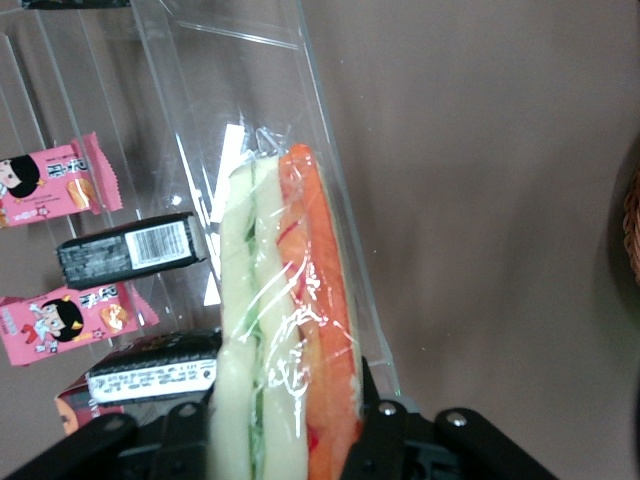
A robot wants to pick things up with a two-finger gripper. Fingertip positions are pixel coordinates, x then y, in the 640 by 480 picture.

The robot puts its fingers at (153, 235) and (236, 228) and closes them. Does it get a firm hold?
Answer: No

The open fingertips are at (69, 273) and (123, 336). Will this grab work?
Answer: No

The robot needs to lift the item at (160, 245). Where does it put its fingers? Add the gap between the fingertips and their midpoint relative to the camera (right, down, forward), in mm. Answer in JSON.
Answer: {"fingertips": [[143, 203], [166, 285]], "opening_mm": 52, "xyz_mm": [-103, 3, 234]}

